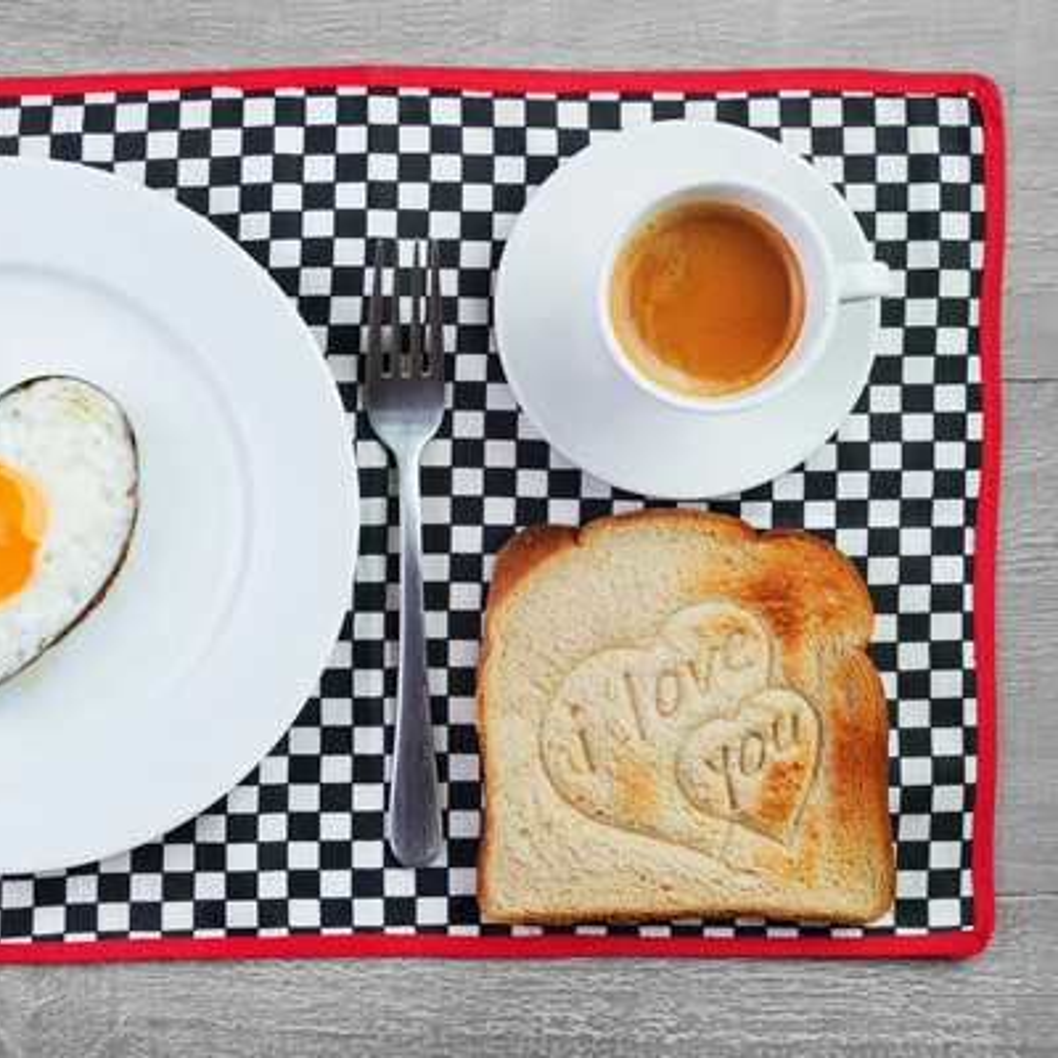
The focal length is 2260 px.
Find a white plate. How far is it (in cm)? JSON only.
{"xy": [173, 593], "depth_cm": 71.0}
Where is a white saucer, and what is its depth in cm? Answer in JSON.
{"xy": [577, 350], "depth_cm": 70.7}
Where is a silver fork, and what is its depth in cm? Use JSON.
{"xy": [408, 437], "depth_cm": 72.1}
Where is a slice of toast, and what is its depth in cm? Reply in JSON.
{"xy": [681, 728], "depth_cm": 71.7}
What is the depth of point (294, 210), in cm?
73.3
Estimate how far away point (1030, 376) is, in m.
0.74
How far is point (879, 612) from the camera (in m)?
0.73
